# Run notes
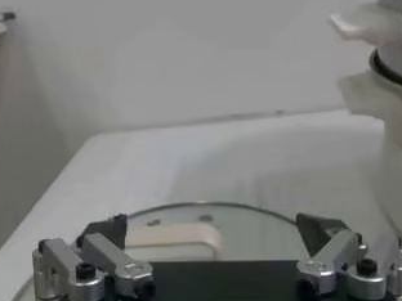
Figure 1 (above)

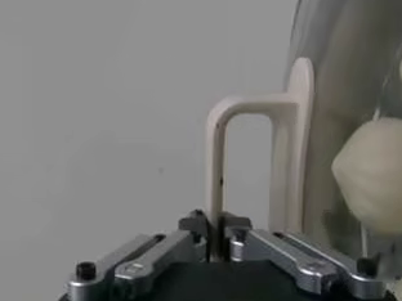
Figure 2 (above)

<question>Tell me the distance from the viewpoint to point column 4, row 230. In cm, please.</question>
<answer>53.6 centimetres</answer>
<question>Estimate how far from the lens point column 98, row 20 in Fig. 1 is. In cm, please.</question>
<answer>65.3 centimetres</answer>
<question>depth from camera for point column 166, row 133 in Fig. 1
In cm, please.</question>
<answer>68.5 centimetres</answer>
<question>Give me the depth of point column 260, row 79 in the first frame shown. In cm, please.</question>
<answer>67.4 centimetres</answer>
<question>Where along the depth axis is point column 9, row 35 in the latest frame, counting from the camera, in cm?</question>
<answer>48.3 centimetres</answer>
